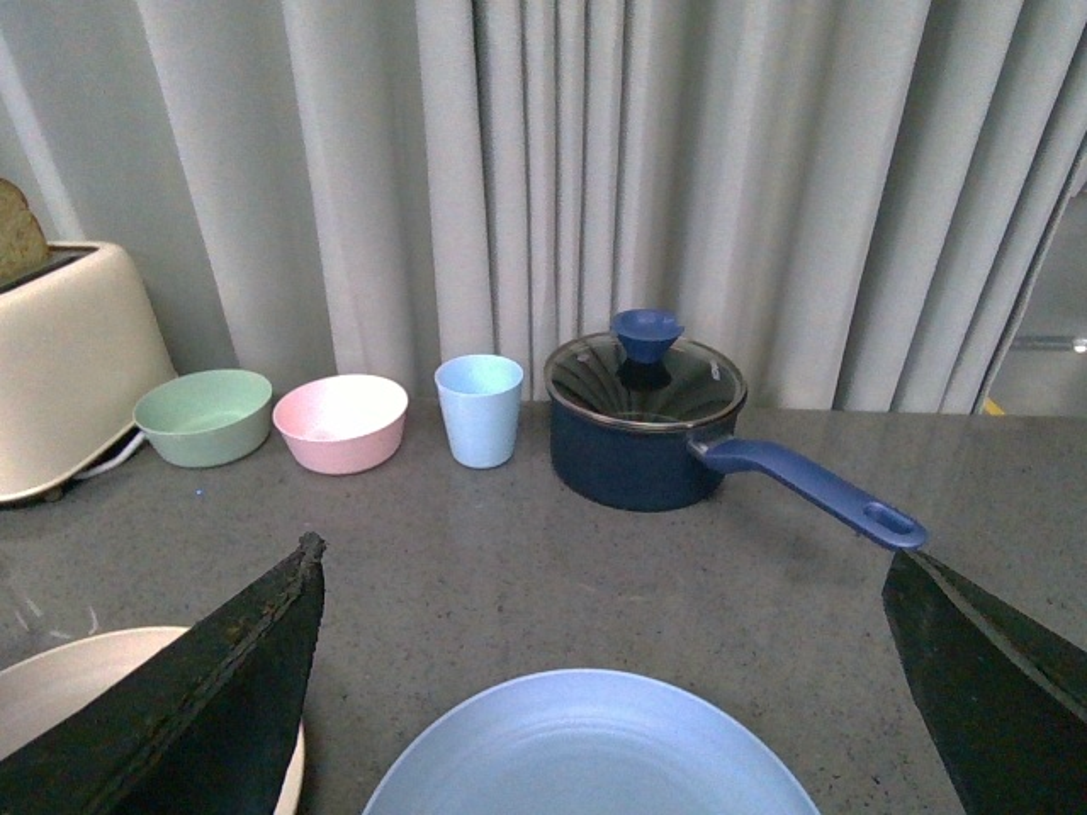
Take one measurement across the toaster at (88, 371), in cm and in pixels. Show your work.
Real size ≈ 20.1 cm
Opposite edges: (88, 243), (88, 464)
Size in the image = 464 - 243 = 221 px
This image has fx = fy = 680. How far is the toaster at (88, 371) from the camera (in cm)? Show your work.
Distance from the camera = focal length × real size / size in the image = 680 × 20.1 / 221 = 61.8 cm
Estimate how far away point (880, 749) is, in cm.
37.1
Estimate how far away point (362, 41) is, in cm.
54.7
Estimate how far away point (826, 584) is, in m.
0.484
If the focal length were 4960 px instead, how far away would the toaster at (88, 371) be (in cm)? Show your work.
Distance from the camera = focal length × real size / size in the image = 4960 × 20.1 / 221 = 451.1 cm
